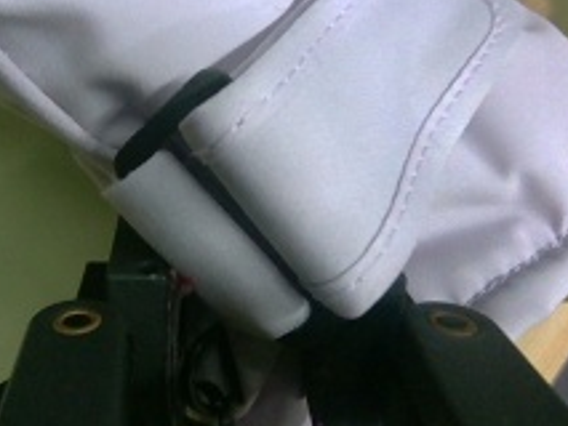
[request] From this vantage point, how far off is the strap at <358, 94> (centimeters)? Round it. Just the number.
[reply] 8
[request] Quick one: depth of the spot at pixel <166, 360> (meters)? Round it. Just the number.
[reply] 0.08
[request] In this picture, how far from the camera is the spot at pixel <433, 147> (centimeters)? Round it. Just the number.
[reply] 9
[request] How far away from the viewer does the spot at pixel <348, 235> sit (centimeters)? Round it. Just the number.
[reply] 8
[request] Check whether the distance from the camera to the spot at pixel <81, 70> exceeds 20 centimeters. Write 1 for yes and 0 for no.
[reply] 0
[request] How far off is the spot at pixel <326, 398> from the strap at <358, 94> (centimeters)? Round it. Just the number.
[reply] 4
